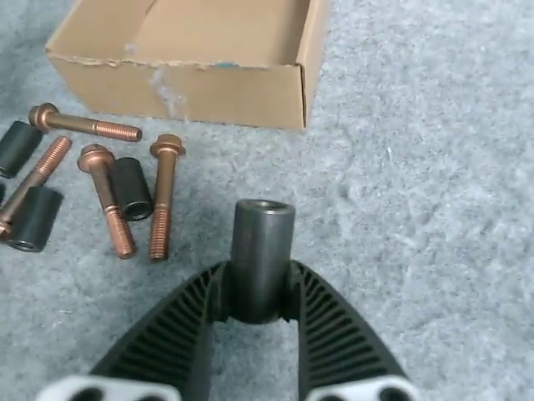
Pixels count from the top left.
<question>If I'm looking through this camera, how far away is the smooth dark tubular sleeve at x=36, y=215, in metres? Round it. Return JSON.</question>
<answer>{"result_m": 0.21}</answer>
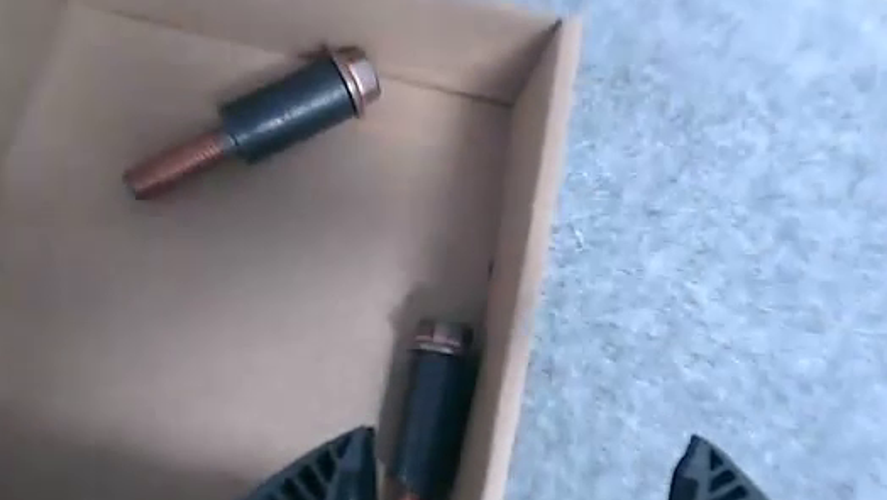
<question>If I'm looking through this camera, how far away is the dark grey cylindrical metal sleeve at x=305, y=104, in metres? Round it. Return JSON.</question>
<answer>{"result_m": 0.21}</answer>
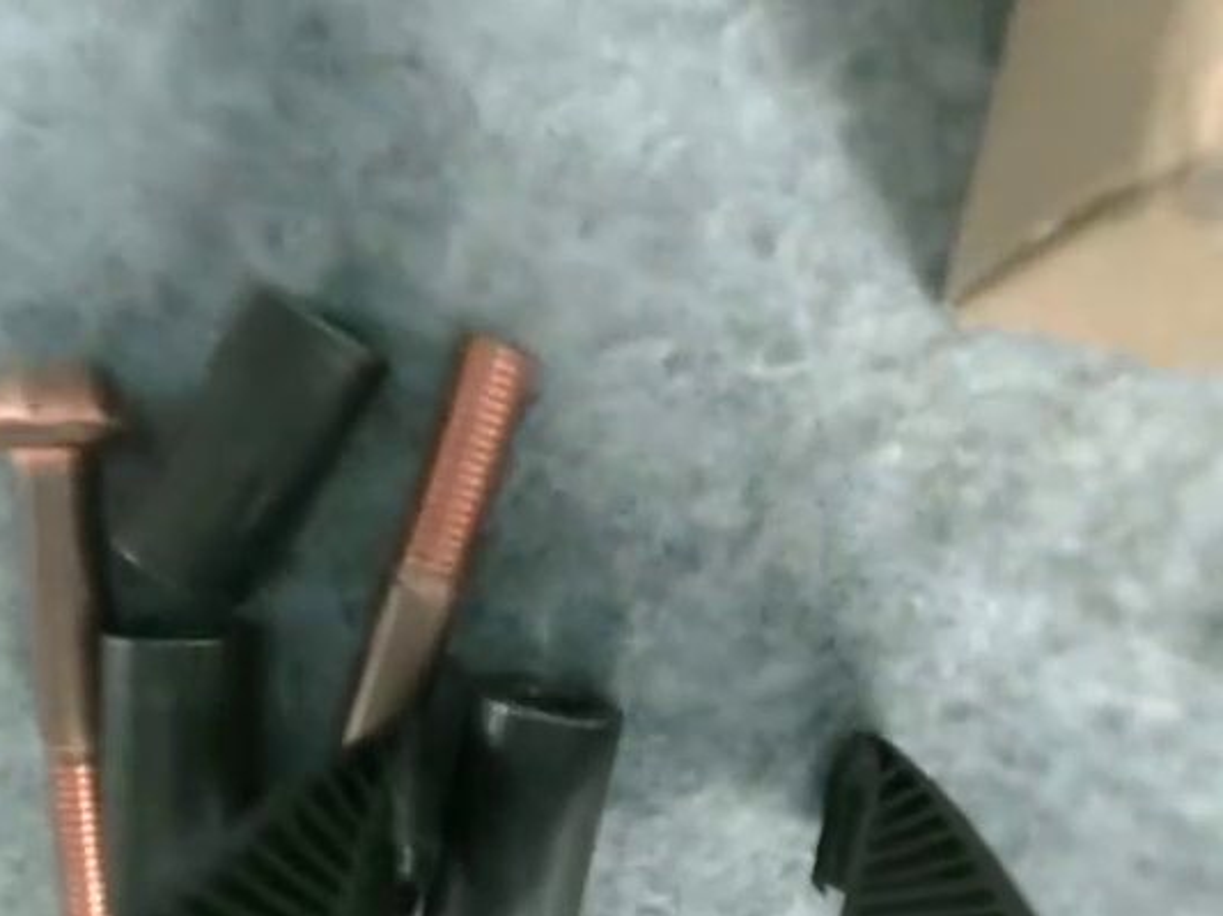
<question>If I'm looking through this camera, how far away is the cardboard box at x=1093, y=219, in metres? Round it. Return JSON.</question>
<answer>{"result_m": 0.07}</answer>
